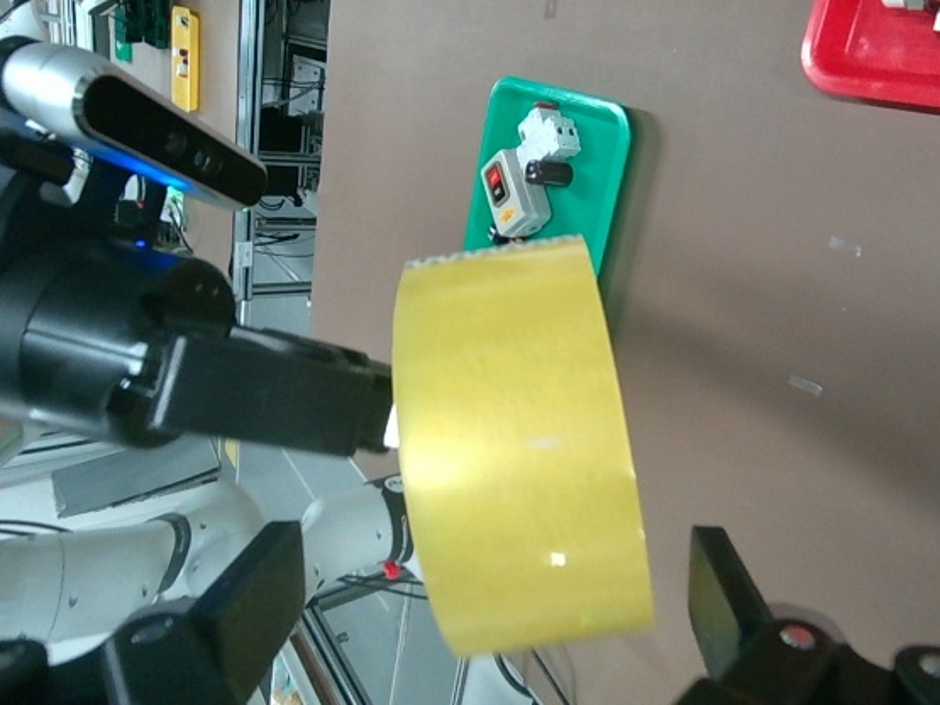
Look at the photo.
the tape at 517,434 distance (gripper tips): 1.3 inches.
